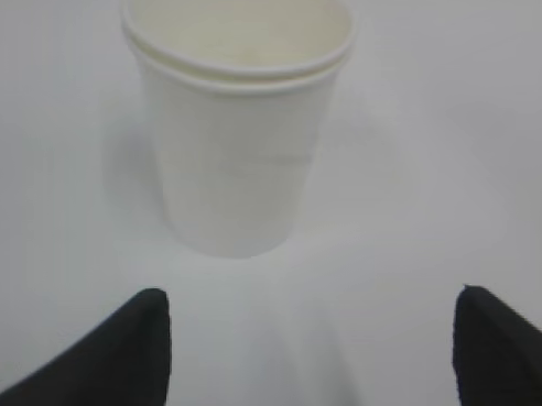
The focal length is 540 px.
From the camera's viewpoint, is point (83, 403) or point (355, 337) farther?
point (355, 337)

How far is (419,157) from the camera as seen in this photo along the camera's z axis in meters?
0.266

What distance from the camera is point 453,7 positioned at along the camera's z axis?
1.333 ft

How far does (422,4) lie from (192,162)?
0.300 m

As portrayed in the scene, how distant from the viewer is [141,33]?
0.509ft

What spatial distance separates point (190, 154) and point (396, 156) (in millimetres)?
126

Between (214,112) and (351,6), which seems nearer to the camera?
(214,112)

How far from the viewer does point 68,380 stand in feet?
0.272

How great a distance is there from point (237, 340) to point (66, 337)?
54 mm

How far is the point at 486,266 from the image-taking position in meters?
0.217

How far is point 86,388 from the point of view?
8.2cm

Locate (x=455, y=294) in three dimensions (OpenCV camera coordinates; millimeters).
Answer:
(71, 35, 205)

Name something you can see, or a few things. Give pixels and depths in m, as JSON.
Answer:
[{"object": "cup", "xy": [236, 105], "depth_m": 0.155}]

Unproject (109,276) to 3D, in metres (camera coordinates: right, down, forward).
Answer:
(-0.057, 0.026, 0.200)

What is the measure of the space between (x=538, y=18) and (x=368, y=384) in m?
0.353

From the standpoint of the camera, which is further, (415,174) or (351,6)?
(351,6)

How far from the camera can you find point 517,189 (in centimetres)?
25.4

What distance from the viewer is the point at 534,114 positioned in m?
0.305
